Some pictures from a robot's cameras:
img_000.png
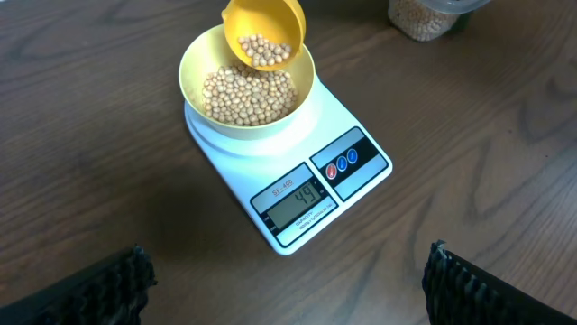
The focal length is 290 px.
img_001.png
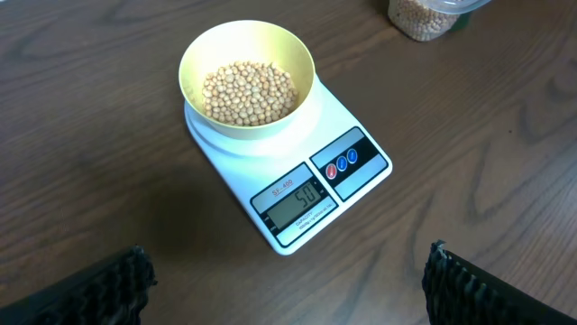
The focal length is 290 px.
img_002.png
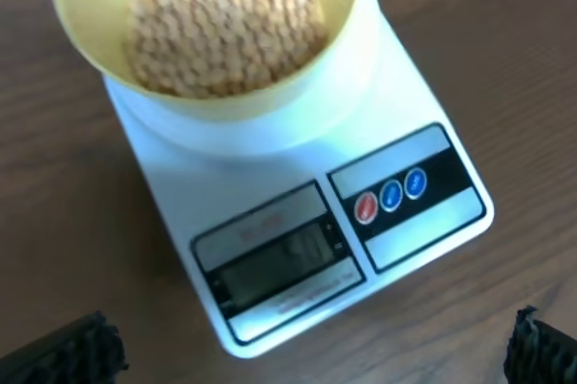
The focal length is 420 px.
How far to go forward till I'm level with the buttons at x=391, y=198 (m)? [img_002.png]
0.116 metres
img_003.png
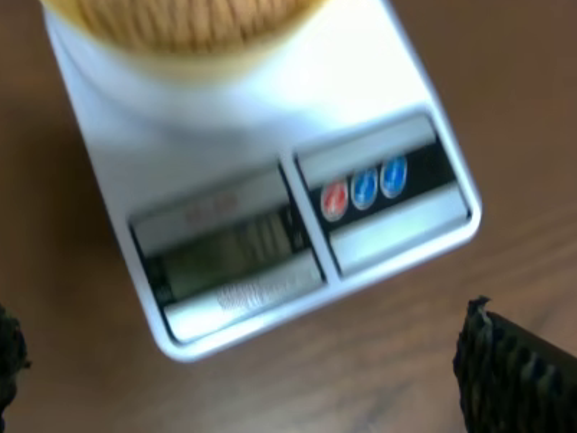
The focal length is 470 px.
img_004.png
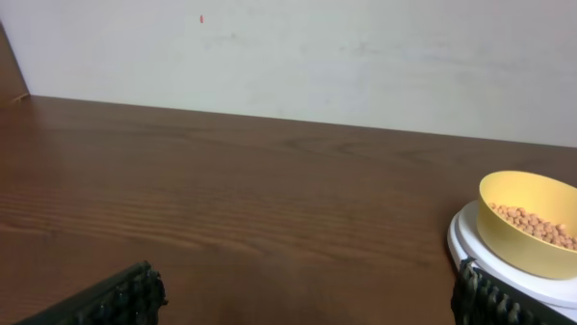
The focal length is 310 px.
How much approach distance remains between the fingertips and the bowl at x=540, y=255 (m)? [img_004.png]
0.128 metres
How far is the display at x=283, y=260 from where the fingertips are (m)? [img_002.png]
0.103 metres
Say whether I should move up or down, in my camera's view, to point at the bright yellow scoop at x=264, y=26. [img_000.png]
up
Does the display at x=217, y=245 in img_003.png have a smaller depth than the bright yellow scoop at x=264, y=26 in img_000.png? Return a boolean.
true
